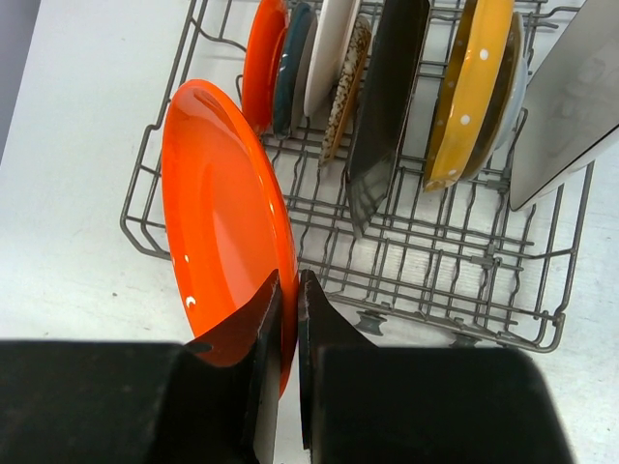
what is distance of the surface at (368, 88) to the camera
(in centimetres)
23.2
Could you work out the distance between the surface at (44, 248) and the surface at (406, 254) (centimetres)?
50.4
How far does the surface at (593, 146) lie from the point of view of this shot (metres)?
0.253
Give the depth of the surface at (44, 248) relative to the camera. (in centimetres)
53.9
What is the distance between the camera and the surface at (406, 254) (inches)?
16.7
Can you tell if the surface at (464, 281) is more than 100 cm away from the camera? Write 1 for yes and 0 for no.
0
